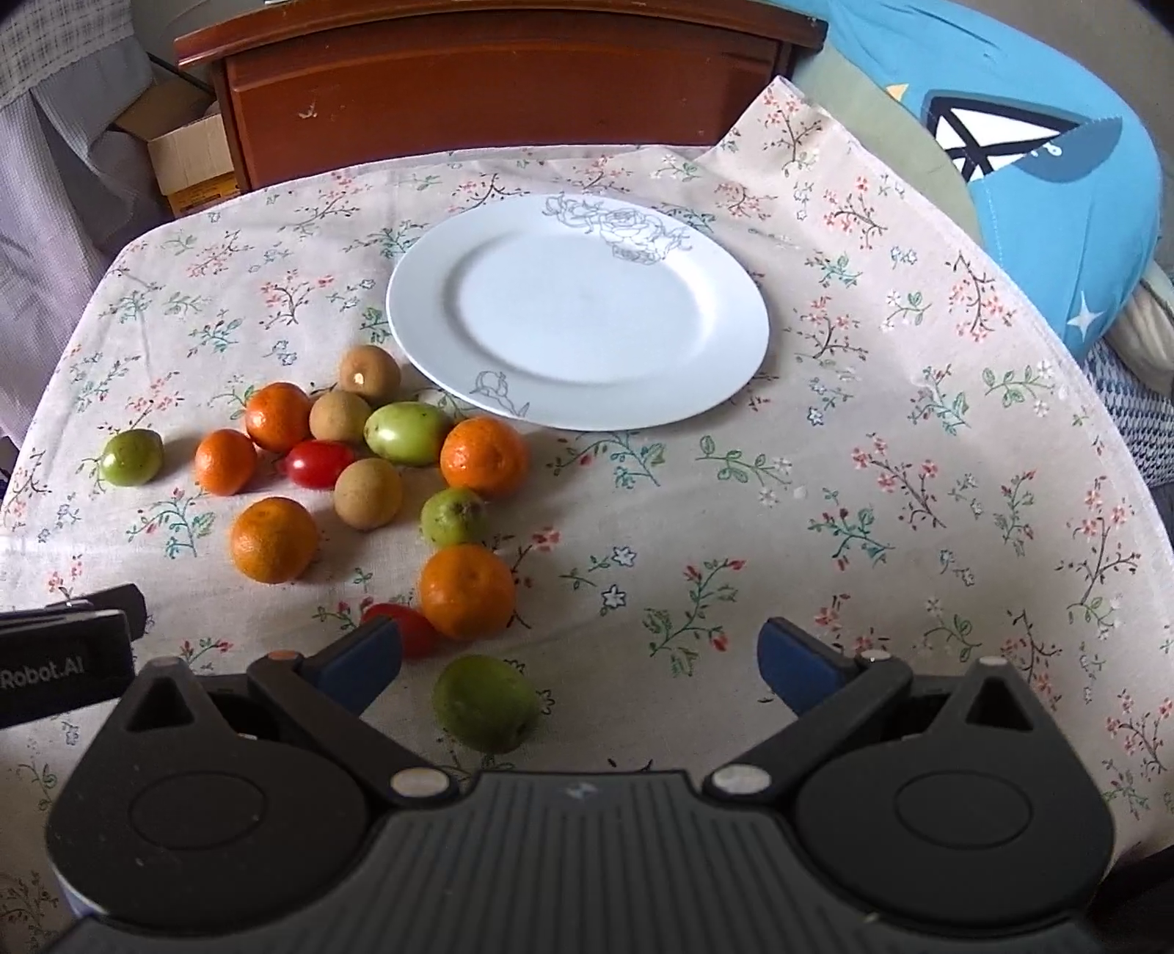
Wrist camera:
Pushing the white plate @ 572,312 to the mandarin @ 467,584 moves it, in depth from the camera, closer
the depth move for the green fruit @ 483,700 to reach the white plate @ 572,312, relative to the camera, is farther
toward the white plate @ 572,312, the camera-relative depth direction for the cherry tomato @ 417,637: farther
